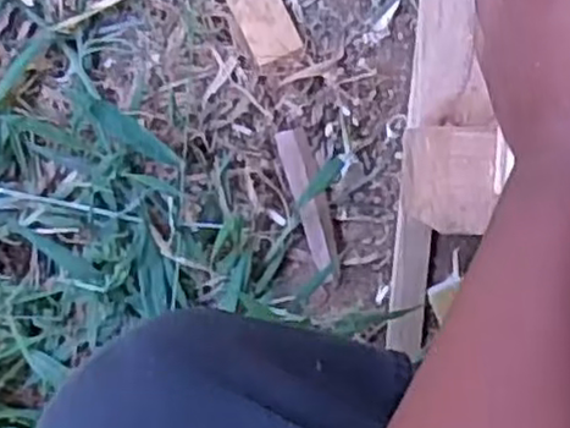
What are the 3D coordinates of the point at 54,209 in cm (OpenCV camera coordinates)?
(-15.6, -0.3, 58.4)

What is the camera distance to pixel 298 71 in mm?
597

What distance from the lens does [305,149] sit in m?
0.603

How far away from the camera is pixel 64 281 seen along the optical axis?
59.3 centimetres

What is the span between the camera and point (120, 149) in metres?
0.579

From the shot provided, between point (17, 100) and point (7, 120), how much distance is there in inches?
0.58

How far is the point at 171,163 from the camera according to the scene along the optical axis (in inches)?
22.84

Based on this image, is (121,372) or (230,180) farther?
(230,180)

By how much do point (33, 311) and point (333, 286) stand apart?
21.0 centimetres

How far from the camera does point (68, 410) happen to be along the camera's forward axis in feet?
1.184

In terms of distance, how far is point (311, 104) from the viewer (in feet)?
1.973

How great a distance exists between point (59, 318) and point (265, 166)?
0.585 feet

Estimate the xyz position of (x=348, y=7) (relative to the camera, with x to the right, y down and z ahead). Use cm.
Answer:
(4.6, -15.0, 60.3)

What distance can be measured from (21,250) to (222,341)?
0.279 m

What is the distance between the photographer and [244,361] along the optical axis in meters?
0.361

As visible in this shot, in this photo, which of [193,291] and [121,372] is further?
[193,291]

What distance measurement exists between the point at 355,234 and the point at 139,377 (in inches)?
11.58

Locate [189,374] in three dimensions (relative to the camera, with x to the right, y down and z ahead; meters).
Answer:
(-0.039, 0.065, 0.352)

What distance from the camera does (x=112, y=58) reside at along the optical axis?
58.9 cm

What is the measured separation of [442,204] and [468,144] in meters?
0.037
